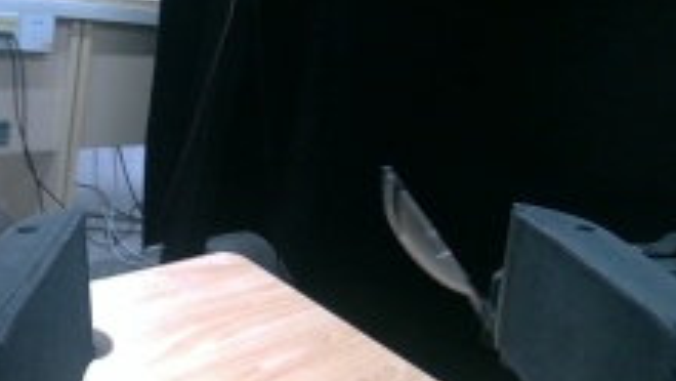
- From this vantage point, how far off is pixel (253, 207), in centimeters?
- approx. 173.5 centimeters
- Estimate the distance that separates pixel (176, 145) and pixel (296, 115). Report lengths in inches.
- approx. 12.0 inches
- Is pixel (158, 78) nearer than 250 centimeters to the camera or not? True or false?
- true
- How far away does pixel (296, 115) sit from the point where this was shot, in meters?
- approx. 1.660 meters
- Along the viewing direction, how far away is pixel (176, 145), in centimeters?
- approx. 158.6 centimeters
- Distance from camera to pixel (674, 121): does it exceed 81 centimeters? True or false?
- true
